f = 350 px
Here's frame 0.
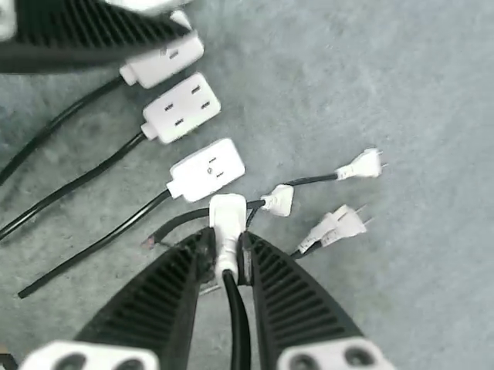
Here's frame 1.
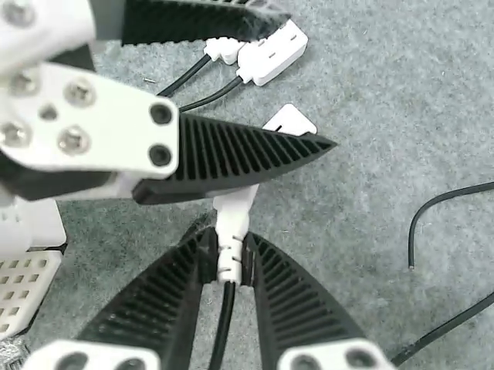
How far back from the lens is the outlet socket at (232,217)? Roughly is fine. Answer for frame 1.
14 cm
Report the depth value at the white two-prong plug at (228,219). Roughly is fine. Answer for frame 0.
14 cm
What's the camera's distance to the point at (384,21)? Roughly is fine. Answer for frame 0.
30 cm
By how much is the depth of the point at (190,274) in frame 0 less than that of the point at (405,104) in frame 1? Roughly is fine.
17 cm
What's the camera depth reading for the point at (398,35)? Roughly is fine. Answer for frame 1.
29 cm
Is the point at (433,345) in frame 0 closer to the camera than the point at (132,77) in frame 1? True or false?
False
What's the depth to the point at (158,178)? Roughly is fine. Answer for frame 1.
8 cm
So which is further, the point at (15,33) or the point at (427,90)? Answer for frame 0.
The point at (427,90)
